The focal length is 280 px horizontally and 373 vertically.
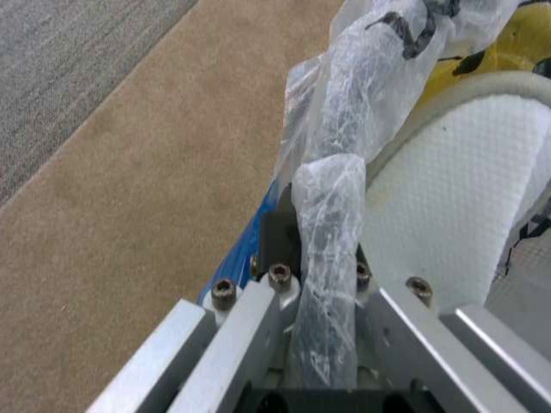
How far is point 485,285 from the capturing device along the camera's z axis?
14.3cm

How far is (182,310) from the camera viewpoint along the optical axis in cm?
8.2

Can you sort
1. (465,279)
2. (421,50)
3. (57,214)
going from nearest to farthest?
(421,50)
(465,279)
(57,214)

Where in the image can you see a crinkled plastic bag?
(338, 148)

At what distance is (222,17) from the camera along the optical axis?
67.2 cm

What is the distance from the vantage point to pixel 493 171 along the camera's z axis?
13.4 cm

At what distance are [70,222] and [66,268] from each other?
0.056 m

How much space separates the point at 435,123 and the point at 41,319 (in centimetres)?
47.1

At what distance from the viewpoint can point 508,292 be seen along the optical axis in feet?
0.640

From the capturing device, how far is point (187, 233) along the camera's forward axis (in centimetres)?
44.6

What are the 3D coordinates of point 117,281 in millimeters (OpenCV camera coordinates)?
(-230, 79, 398)

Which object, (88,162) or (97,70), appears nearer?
(88,162)

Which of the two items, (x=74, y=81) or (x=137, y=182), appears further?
(x=74, y=81)

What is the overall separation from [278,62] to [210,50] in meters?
0.153

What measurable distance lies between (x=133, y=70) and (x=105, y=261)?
1.007 ft

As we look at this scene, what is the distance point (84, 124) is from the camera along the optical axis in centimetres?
48.5

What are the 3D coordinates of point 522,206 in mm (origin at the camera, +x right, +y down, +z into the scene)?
(129, -1, 147)

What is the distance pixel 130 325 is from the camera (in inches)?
14.93
